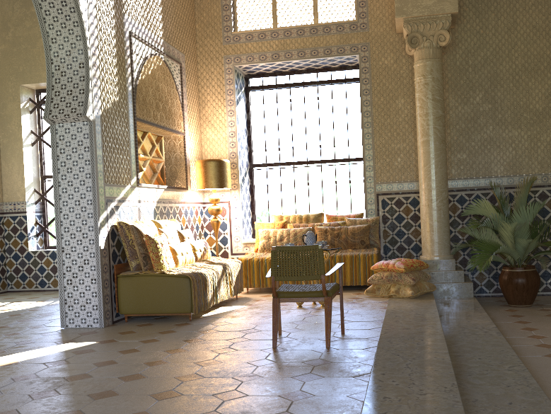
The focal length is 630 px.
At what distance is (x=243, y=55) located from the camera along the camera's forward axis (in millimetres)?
14193

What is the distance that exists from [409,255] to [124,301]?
20.9ft

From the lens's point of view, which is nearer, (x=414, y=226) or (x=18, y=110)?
(x=414, y=226)

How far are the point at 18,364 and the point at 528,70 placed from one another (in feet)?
36.0

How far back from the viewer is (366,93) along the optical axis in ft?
44.7

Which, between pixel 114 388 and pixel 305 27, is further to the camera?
pixel 305 27

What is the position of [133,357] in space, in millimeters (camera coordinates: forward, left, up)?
(7287, 1646, -1748)

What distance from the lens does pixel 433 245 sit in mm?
12389

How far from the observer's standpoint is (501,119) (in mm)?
13002

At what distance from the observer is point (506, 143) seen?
511 inches

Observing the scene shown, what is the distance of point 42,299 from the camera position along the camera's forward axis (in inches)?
538

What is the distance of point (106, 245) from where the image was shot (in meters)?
9.74

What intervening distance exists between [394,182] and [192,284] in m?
5.74

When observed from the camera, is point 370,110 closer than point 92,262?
No

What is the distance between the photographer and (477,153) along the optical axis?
43.0 ft

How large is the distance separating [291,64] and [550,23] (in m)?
5.54

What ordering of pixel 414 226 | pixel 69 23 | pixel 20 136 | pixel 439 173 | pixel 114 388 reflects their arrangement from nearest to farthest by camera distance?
pixel 114 388 < pixel 69 23 < pixel 439 173 < pixel 414 226 < pixel 20 136

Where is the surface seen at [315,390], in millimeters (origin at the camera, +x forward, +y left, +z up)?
(5526, -359, -1633)

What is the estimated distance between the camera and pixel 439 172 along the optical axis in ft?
40.7

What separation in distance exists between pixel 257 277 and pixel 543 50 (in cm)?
753

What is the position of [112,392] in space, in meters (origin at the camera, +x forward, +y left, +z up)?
(5.84, 1.52, -1.72)

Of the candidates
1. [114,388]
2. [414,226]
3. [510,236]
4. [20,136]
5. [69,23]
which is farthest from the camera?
[20,136]

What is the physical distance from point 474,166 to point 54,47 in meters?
8.43
